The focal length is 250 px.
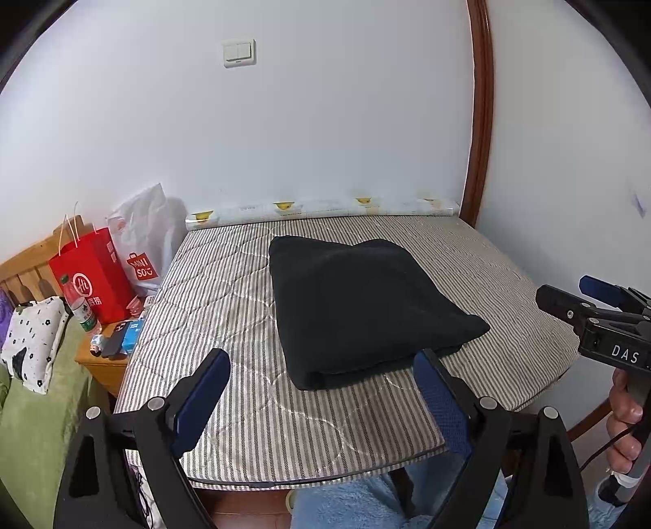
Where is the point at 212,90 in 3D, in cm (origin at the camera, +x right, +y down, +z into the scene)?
(-30.3, -51.2, 47.5)

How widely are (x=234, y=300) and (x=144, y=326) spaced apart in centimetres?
18.4

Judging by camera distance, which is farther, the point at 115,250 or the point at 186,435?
the point at 115,250

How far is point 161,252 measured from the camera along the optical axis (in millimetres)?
620

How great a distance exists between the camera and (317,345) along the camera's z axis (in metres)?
0.263

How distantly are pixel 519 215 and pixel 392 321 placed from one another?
0.675 meters

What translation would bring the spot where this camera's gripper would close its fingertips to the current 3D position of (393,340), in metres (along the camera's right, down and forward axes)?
(0.076, 0.032, 0.135)

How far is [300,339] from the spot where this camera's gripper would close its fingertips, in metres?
0.151

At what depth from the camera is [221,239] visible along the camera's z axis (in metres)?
0.616

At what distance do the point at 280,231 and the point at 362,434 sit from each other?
1.735 feet

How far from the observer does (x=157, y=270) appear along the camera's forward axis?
0.618m

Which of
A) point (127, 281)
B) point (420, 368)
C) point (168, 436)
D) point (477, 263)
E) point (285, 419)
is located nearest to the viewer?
point (168, 436)

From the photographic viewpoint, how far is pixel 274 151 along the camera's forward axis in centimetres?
62.7

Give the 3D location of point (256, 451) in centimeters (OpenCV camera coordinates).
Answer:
(-7.6, 18.9, 22.1)

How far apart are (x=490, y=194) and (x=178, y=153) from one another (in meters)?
1.022

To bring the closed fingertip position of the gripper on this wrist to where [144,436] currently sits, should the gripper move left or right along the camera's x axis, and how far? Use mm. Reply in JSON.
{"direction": "left", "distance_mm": 54}

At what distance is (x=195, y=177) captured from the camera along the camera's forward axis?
61.7 cm

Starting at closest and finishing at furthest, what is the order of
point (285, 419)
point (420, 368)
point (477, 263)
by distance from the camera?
1. point (420, 368)
2. point (285, 419)
3. point (477, 263)

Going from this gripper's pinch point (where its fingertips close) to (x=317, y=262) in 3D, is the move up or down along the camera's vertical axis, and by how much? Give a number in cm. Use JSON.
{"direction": "up", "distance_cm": 6.2}

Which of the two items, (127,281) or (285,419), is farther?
(127,281)

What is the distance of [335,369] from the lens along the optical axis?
9.68 inches

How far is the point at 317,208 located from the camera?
702 millimetres

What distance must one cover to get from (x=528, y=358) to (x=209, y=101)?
2.995ft

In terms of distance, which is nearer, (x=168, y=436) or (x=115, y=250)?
(x=168, y=436)

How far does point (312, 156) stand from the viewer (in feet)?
2.156

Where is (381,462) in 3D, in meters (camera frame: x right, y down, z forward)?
(0.061, 0.197, 0.214)

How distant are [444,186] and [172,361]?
0.924 m
